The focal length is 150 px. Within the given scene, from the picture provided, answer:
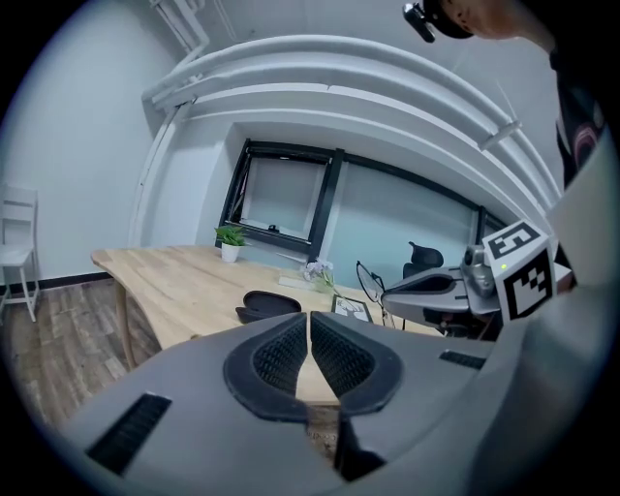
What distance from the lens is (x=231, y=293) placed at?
0.443 metres

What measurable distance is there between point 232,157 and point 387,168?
4.617 feet

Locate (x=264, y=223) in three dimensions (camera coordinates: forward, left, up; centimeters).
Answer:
(143.0, 43.9, 21.5)

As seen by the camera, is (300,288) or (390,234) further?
(390,234)

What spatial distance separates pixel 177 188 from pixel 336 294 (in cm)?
157.7

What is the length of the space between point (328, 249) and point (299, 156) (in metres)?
0.873

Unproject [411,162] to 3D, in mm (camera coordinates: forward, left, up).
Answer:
(957, -842, 677)

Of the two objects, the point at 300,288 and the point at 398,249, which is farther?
the point at 398,249

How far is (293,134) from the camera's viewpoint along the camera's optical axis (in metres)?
1.061

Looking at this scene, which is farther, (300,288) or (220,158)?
(220,158)

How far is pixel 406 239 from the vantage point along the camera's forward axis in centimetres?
117.3

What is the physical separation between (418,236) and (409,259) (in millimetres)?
227

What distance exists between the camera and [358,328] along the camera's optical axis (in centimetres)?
8.0

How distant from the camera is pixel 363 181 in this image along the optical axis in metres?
1.199

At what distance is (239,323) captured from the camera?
1.033 feet

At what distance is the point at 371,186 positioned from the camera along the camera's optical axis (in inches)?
46.91

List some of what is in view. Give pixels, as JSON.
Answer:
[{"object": "dark-framed window", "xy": [280, 202]}, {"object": "white chair", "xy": [15, 247]}]

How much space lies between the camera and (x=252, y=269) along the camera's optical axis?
2.447ft
